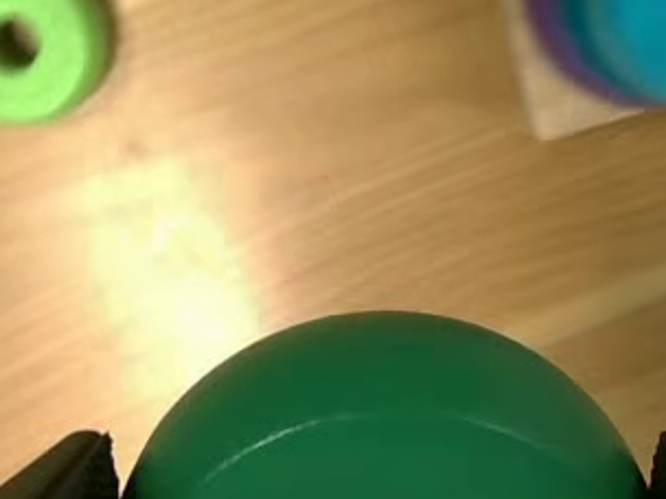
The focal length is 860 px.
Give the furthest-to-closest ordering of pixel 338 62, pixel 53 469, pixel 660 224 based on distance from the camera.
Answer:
pixel 660 224
pixel 338 62
pixel 53 469

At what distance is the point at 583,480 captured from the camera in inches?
3.16

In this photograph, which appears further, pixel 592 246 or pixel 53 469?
pixel 592 246

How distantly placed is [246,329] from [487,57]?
12.8 centimetres

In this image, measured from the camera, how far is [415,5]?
0.28m

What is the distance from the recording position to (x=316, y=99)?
0.939 ft

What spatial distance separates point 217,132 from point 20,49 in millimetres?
68

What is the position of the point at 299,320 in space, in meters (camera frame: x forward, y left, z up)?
(0.313, 0.012, -0.025)

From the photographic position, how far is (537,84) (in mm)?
266

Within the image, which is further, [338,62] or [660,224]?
[660,224]

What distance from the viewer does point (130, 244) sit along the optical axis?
303mm

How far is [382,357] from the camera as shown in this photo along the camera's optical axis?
0.273 feet

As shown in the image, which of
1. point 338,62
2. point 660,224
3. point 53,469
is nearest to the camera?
point 53,469

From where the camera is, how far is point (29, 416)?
32.5cm

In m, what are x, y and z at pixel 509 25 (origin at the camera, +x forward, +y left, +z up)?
(0.261, -0.055, 0.070)

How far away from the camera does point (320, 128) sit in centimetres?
29.0

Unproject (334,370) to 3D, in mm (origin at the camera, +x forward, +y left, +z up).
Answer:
(82, 0, -11)

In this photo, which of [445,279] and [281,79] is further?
[445,279]

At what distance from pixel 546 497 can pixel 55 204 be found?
249 mm

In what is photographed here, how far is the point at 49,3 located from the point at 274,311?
0.423 feet

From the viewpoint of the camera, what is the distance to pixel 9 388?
32.1 centimetres

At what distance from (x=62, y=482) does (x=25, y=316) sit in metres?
0.25
